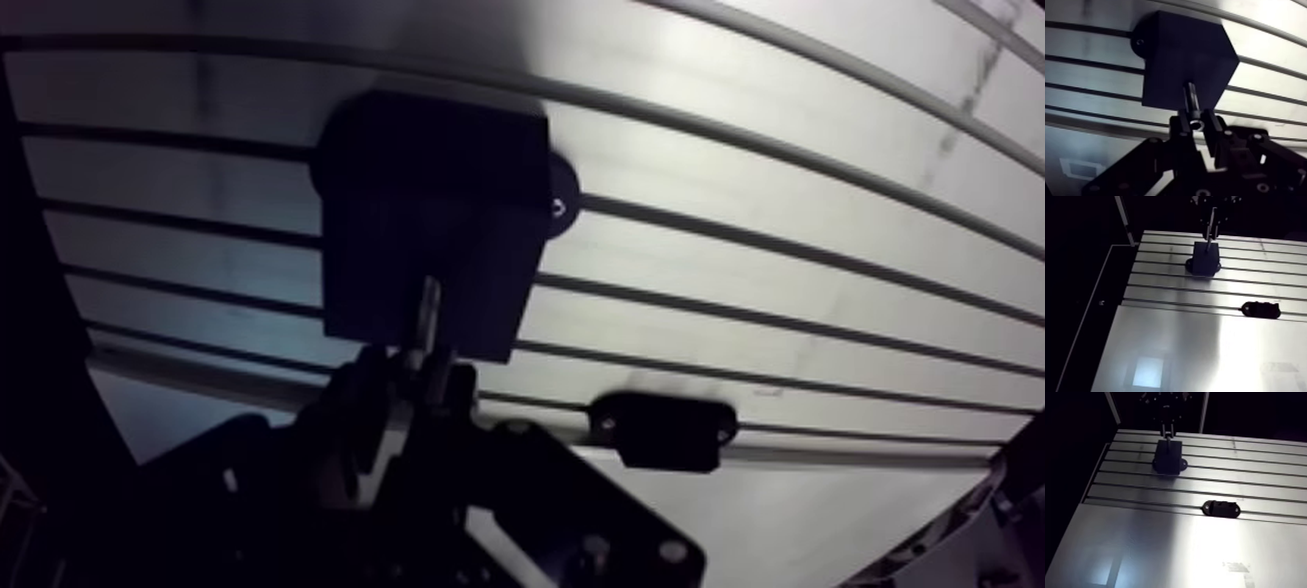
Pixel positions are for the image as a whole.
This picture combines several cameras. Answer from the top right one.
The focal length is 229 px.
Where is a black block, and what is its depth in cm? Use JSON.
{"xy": [1185, 56], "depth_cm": 18.7}
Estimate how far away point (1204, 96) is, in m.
0.217
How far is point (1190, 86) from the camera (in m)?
0.202
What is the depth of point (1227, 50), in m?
0.198
